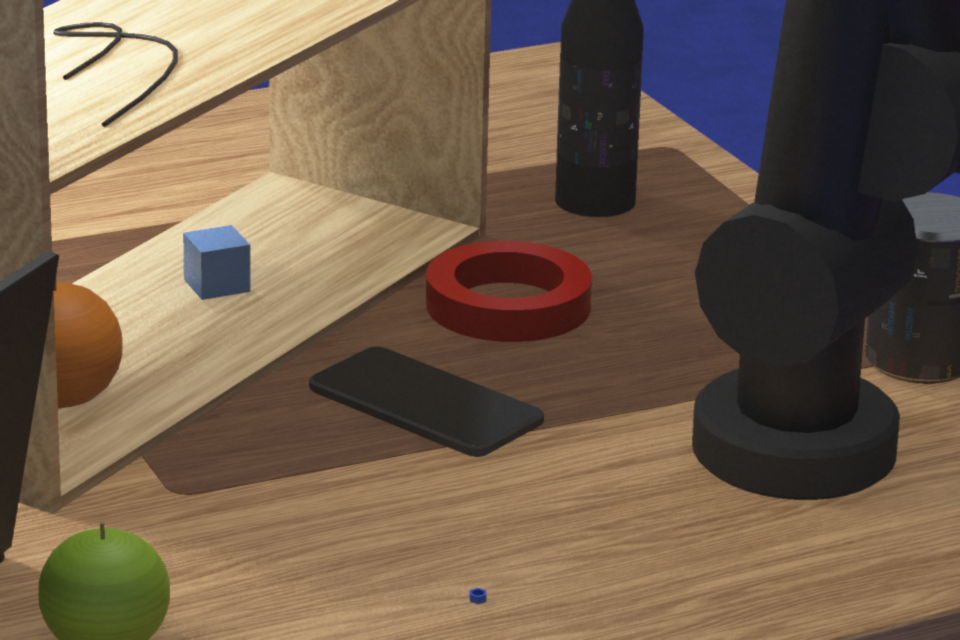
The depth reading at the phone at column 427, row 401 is 2.17 m.
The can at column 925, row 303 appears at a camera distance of 2.20 m.
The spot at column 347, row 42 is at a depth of 2.42 m.
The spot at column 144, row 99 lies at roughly 2.07 m from the camera.
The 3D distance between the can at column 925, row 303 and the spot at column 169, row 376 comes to 0.50 m.
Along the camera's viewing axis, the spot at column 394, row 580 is 1.98 m out.
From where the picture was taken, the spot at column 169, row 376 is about 2.20 m away.
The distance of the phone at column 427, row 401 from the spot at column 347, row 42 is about 0.36 m.
